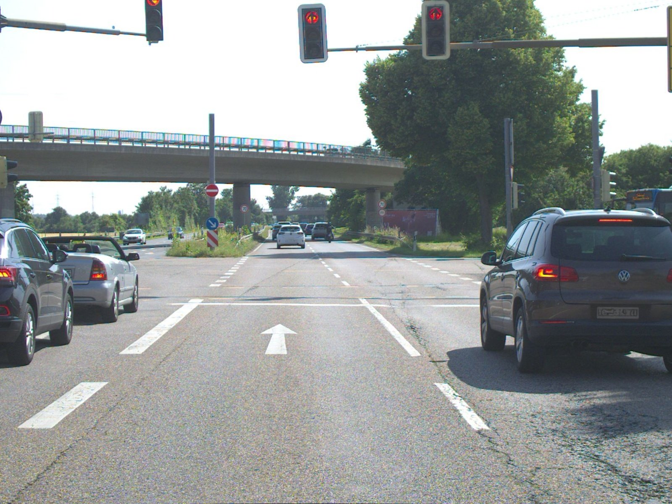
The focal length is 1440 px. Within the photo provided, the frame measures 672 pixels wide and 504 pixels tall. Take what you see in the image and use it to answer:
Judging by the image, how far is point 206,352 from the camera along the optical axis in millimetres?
16819

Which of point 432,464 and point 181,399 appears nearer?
point 432,464

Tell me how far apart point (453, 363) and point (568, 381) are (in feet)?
6.14

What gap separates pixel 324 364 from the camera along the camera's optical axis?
50.6 feet

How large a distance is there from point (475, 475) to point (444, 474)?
192mm

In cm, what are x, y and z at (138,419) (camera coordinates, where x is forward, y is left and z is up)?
(1113, 153, -129)

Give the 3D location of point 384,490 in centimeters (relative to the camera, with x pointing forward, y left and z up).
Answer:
(828, -28, -136)

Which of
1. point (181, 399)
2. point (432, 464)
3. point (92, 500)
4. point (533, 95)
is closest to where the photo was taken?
point (92, 500)

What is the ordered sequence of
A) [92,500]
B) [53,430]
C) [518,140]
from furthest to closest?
1. [518,140]
2. [53,430]
3. [92,500]

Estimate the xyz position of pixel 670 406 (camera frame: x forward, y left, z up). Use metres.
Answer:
(12.16, -2.81, -1.29)

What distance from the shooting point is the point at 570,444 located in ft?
32.7

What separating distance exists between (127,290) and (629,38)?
1630 centimetres

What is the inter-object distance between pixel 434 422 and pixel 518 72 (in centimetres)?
6352

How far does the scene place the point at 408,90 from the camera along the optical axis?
74800mm

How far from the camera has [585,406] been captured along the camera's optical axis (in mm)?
12136

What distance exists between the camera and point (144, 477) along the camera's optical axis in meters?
8.59

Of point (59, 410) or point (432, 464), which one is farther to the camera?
point (59, 410)

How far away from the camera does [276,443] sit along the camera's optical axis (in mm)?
9911

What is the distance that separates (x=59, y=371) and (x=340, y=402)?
3.90 metres

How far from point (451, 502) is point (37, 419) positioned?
14.0 ft

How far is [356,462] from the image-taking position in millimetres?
9097

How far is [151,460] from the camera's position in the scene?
917cm

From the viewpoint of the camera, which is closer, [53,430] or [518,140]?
[53,430]
